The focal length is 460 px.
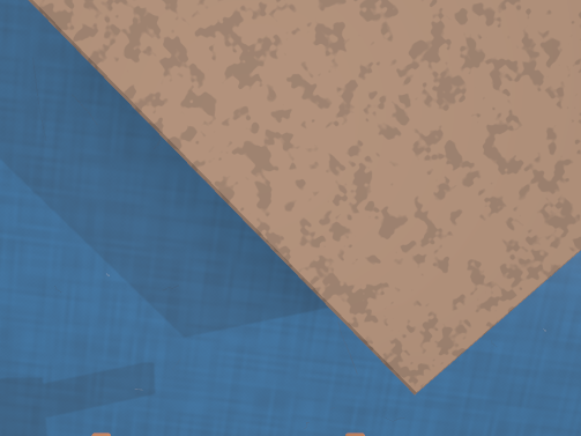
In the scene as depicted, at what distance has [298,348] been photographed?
19.8 cm

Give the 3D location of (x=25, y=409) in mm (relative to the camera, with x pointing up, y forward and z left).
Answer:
(-83, 181, 114)

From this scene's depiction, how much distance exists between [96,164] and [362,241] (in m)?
0.11

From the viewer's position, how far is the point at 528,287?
0.13 metres

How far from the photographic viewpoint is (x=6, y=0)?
161mm

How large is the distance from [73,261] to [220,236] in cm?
6.2

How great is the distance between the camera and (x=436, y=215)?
120mm

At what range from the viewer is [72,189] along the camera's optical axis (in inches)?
6.83

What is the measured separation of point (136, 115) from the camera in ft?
0.57

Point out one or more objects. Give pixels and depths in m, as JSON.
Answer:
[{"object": "box", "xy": [400, 106], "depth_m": 0.115}]

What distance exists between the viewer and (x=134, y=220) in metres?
0.18

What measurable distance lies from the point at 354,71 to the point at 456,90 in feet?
0.08

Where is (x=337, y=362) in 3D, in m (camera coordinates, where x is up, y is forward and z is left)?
(-0.062, 0.201, -0.019)

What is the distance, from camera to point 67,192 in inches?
6.82
